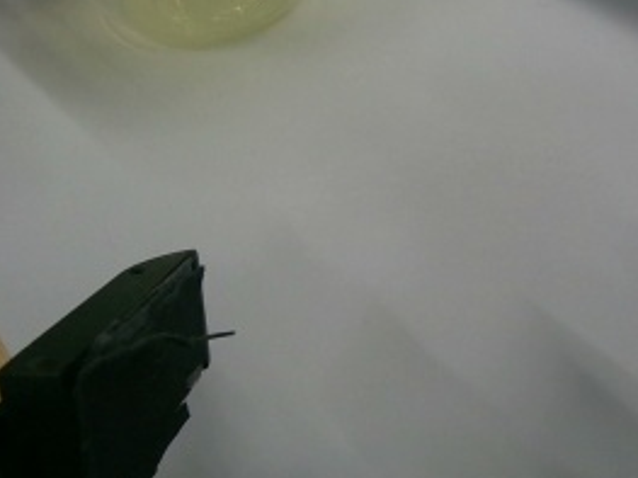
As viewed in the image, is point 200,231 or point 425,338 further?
point 200,231

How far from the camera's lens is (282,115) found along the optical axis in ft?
0.55

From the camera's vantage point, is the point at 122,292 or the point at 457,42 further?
the point at 457,42

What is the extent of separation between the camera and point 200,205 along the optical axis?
0.16 m

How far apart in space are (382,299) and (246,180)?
55mm

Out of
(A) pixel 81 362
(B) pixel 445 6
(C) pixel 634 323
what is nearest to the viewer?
(A) pixel 81 362

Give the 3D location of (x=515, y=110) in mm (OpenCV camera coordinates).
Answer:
(60, -39, 154)

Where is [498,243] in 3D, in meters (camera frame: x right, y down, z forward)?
(0.048, 0.001, 0.136)

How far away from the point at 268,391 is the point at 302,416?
0.01 m

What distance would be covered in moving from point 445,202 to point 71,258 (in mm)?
106

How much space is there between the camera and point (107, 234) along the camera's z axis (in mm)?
160

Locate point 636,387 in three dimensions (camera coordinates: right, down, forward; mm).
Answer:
(74, 35, 114)

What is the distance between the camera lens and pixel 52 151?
0.18 m

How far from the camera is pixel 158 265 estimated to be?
0.292ft

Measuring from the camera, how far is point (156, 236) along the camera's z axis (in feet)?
0.51

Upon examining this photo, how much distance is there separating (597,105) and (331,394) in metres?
0.11

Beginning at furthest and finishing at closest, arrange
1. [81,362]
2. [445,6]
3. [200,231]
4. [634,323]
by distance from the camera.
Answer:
[445,6] > [200,231] > [634,323] > [81,362]

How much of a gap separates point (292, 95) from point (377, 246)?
0.200 feet

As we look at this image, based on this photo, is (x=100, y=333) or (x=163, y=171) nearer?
(x=100, y=333)

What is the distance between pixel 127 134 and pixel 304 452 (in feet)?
0.37

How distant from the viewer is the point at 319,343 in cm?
13.4

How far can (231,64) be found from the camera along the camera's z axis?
18.2cm

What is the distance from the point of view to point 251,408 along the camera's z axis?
0.426ft
